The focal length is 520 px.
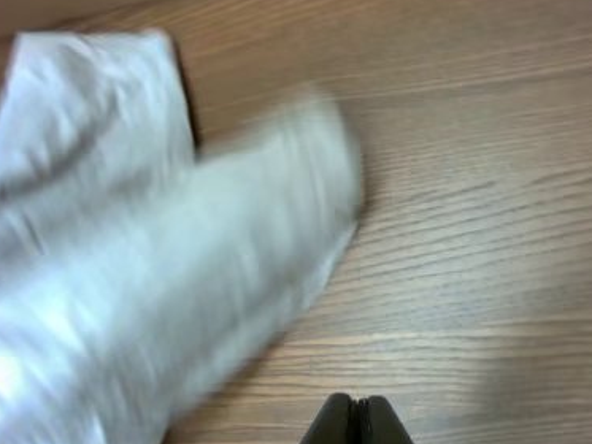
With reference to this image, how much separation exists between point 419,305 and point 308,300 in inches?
3.97

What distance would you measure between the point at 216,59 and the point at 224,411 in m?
0.35

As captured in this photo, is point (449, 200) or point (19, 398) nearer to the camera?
point (19, 398)

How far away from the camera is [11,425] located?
36.6 centimetres

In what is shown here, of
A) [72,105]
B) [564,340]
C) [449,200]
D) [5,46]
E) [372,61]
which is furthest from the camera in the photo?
[5,46]

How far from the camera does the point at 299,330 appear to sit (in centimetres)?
47.1

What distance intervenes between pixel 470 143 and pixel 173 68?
308 mm

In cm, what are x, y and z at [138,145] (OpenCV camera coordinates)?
(-15.1, -7.5, 52.6)

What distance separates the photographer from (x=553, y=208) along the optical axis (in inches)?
16.14

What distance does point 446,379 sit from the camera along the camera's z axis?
0.42 m

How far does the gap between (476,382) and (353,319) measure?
0.12 m

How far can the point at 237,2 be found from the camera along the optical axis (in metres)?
0.54

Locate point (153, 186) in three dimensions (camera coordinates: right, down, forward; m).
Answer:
(-0.135, -0.034, 0.514)

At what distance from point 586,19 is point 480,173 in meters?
0.16

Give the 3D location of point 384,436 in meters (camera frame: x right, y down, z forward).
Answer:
(0.013, 0.031, 0.073)

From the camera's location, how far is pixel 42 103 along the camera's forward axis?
0.53 metres

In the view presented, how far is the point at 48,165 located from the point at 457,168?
1.258 ft

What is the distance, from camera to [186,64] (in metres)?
0.55

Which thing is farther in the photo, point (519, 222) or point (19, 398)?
point (519, 222)

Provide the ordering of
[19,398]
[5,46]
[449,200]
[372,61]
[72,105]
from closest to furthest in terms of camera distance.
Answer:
[19,398], [449,200], [372,61], [72,105], [5,46]

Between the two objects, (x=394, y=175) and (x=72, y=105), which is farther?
(x=72, y=105)

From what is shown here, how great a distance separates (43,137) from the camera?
52.3 centimetres

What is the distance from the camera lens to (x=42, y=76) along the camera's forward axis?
1.784 ft
